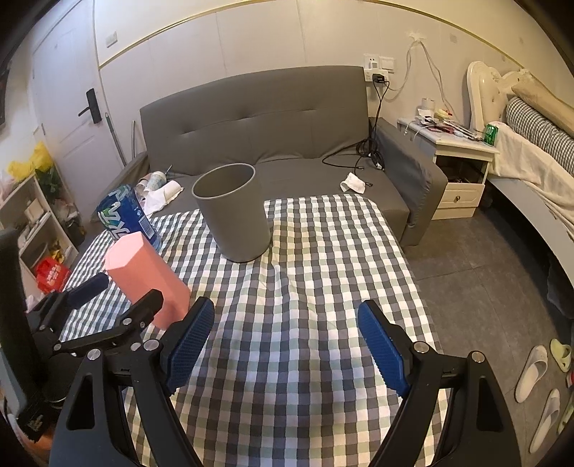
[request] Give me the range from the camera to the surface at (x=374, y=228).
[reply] 11.3 in
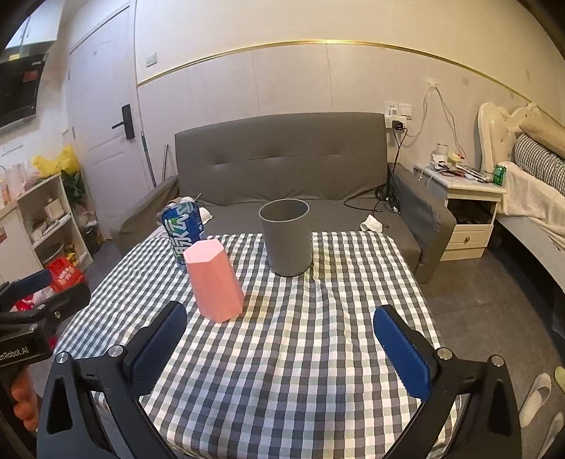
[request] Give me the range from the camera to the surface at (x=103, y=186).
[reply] 55.3 in
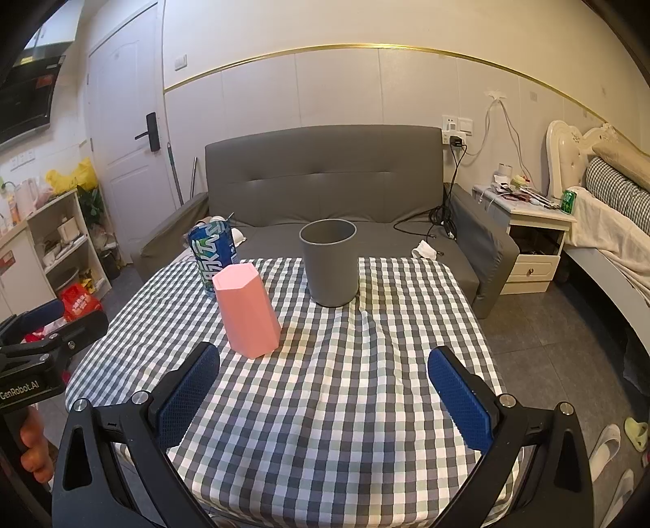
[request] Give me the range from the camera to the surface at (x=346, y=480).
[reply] 5.9 in
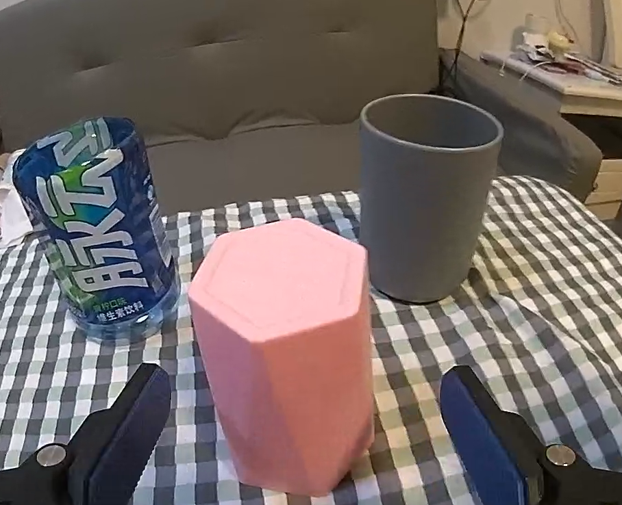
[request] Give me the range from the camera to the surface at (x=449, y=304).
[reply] 9.2 in
